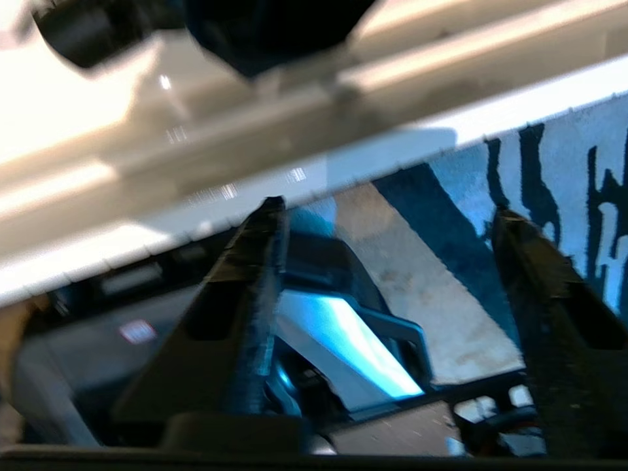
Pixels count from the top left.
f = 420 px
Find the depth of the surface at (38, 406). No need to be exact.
about 50 centimeters
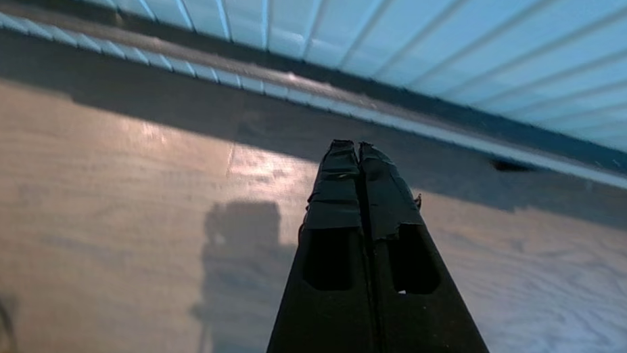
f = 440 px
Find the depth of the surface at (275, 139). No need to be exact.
about 52 centimeters
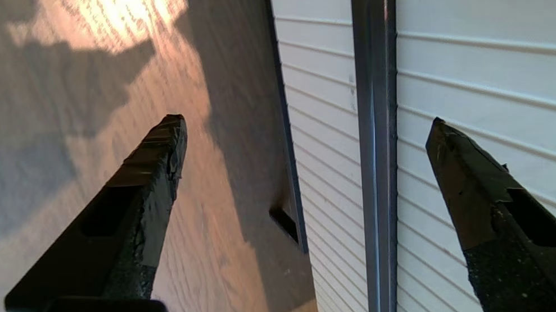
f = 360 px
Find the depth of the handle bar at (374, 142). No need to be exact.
about 22 centimeters
